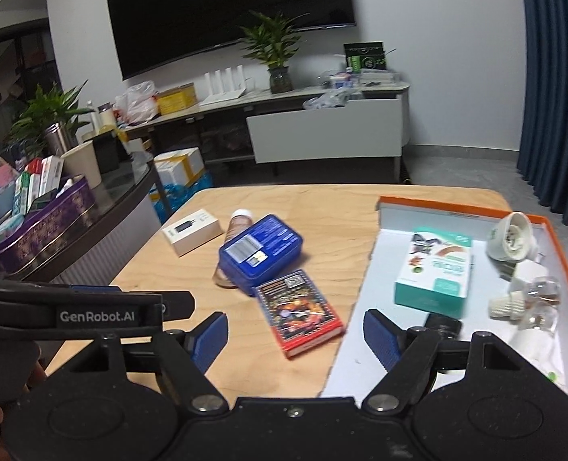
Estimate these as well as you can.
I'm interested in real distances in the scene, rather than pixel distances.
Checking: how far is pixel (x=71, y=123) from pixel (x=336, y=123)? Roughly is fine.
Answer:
941 mm
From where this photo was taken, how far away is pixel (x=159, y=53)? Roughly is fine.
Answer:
1414 mm
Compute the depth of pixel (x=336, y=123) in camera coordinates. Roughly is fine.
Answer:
1095 mm
